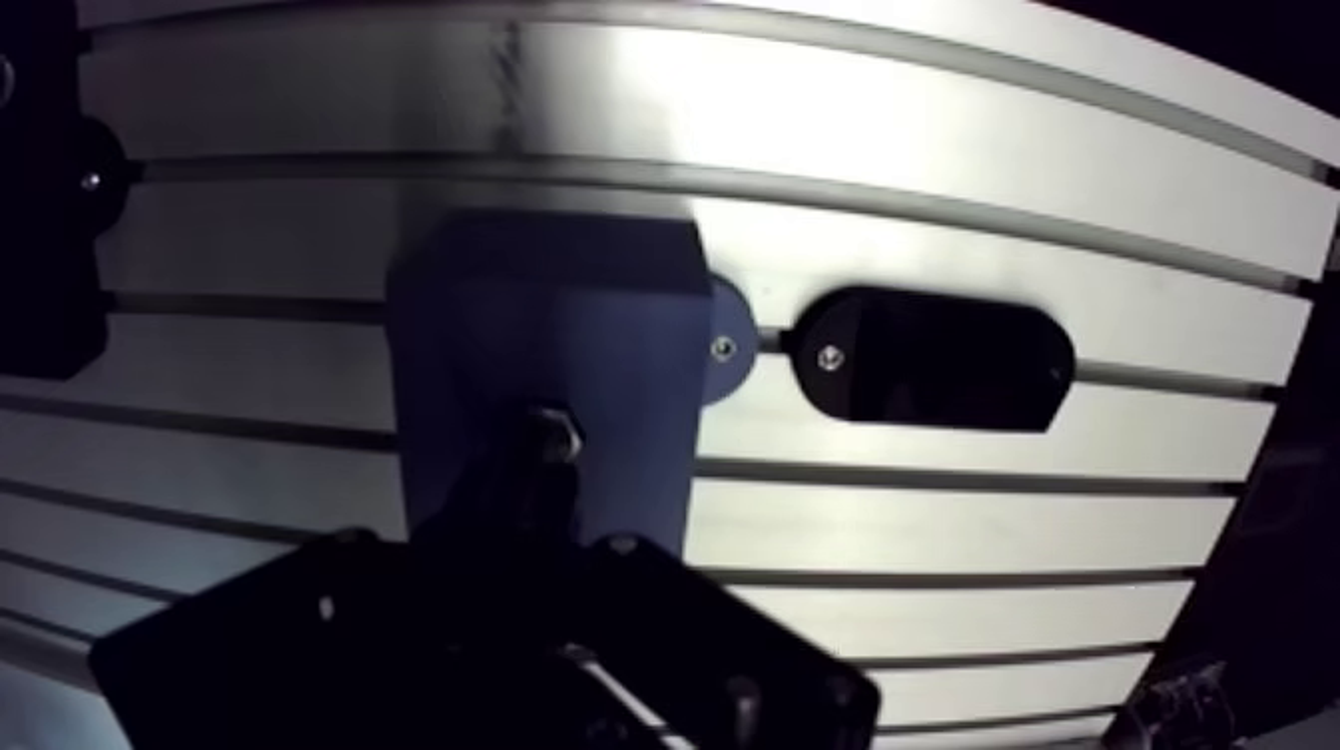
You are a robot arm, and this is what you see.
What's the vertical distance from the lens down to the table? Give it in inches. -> Around 9.0in
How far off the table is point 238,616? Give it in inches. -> Around 5.8in
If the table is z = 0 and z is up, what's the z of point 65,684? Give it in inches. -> Around 0.6in
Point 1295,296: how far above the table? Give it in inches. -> Around 0.0in
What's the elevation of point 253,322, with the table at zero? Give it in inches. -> Around 0.0in
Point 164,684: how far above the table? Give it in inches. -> Around 6.5in
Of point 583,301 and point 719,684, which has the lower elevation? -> Point 583,301
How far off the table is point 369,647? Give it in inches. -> Around 6.2in
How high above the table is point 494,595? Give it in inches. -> Around 5.6in
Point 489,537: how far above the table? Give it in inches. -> Around 4.9in
